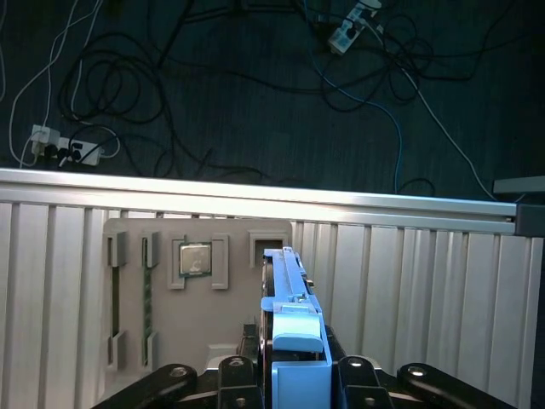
Straight-line distance, the grey tray at column 136, row 341 to the spot at pixel column 176, row 210?
Options: 97 mm | 234 mm | 151 mm | 63 mm

151 mm

What's the camera's distance to the disk at column 288, row 281?
Options: 102 mm | 165 mm

165 mm

Please tell me the depth of the spot at pixel column 176, row 210 as seen from the camera.
Options: 205 mm | 381 mm

381 mm

distance from camera to the grey tray at column 136, row 341?
Options: 371 mm | 179 mm

371 mm

